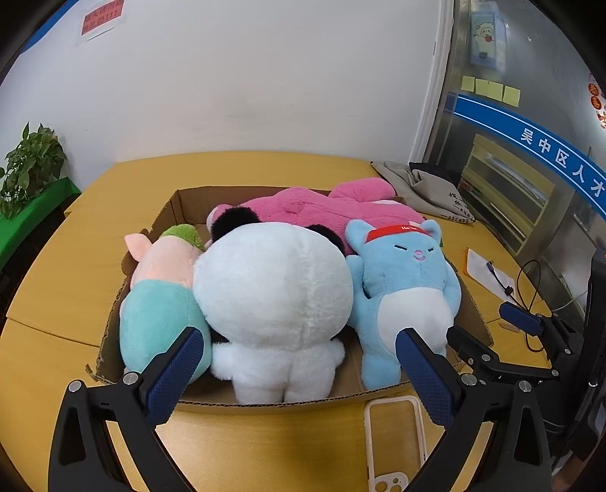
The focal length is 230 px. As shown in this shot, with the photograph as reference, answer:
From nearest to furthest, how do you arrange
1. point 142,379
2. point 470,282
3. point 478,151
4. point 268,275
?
1. point 142,379
2. point 268,275
3. point 470,282
4. point 478,151

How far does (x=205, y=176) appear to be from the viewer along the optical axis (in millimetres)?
616

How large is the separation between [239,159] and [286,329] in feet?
2.35

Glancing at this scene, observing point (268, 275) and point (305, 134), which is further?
point (305, 134)

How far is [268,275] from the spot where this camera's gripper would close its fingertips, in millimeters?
63

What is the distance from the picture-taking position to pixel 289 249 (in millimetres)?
199

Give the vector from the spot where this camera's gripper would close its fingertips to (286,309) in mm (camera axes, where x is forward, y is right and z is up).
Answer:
(52, -11, -4)

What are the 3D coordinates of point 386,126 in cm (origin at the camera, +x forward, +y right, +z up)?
(81.7, 35.9, 56.3)

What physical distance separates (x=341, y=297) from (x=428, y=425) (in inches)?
8.45

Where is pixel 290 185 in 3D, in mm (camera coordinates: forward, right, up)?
(621, -29, 209)

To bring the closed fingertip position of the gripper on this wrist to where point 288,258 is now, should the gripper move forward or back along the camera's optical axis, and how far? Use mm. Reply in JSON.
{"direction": "forward", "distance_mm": 63}

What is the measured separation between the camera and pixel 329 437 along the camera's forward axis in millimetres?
200

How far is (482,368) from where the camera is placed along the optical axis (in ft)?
0.35

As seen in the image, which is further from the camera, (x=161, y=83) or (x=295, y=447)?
(x=161, y=83)

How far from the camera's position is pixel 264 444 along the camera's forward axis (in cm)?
18.7

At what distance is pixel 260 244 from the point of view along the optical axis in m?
0.20

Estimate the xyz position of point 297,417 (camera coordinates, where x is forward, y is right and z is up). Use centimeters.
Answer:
(21.5, -0.3, -17.2)

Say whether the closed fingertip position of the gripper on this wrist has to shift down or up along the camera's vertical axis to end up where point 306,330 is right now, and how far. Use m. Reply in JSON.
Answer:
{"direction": "down", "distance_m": 0.025}

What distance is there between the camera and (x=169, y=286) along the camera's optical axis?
0.20 metres

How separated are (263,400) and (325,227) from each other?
8.36 inches

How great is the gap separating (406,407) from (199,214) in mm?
464

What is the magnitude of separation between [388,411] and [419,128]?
106.4 cm

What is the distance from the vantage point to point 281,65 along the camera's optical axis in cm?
60.5

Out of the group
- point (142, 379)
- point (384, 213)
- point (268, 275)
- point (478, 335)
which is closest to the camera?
point (142, 379)

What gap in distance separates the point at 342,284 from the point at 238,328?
0.10 m

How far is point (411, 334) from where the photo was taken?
103 mm

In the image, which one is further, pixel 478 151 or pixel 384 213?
pixel 478 151
